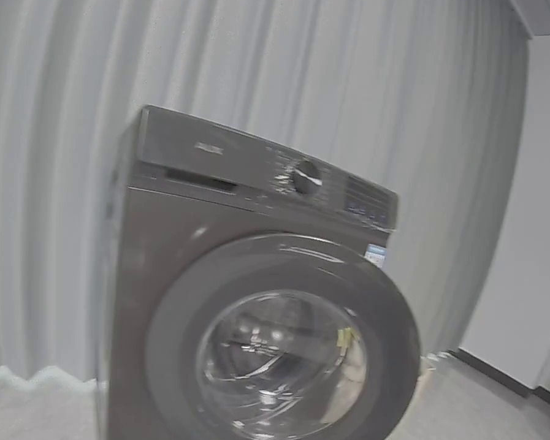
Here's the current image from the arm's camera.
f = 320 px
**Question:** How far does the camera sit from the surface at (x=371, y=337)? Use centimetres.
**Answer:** 52.4 centimetres

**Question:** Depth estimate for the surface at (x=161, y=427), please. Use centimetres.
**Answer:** 52.5 centimetres

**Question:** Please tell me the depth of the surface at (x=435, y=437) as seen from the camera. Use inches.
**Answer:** 45.3 inches

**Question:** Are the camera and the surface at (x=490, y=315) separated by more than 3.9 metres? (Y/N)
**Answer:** N

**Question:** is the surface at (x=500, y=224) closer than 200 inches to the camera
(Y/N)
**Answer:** Y

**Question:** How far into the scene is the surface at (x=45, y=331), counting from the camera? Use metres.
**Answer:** 0.837 metres

